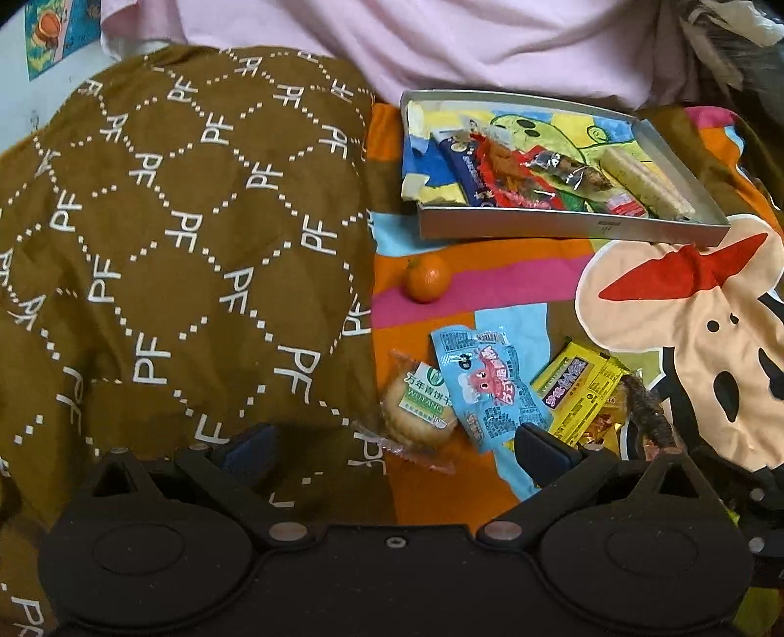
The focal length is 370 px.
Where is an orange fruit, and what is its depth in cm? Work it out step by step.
Pixel: (428, 278)
Endpoints: (400, 282), (451, 273)
Size in pixels = √((451 − 400)² + (282 − 273)²) = 52 px
Actual size ≈ 3.7 cm
Distance = focal length × actual size / size in pixels = 370 × 3.7 / 52 = 26.3 cm
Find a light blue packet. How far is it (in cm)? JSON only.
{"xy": [490, 387], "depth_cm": 22.3}
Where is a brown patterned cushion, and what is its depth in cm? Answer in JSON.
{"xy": [172, 221], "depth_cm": 22.4}
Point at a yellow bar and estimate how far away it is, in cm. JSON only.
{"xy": [578, 387], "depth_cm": 23.2}
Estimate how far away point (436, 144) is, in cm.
36.9
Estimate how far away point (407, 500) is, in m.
0.183
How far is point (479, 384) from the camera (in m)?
0.224
